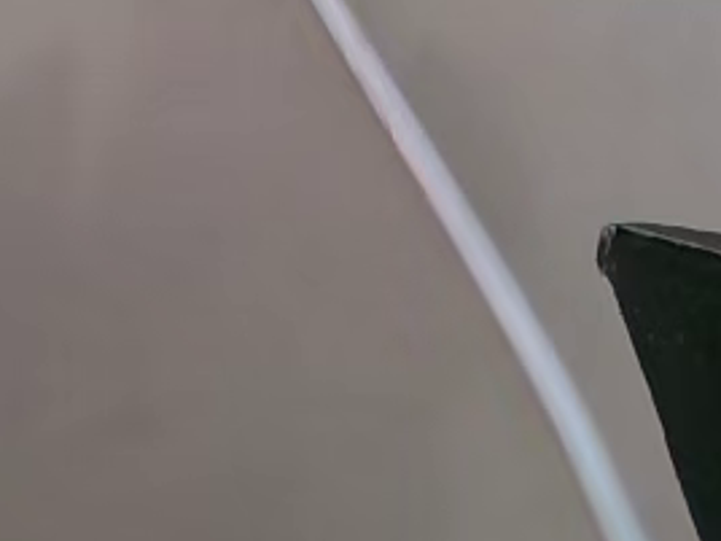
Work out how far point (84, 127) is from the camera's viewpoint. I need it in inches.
Point (84, 127) sits about 8 in away.
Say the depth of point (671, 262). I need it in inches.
It's 4 in away.
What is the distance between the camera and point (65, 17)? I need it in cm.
The camera is 22 cm from point (65, 17).
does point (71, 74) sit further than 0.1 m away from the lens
yes
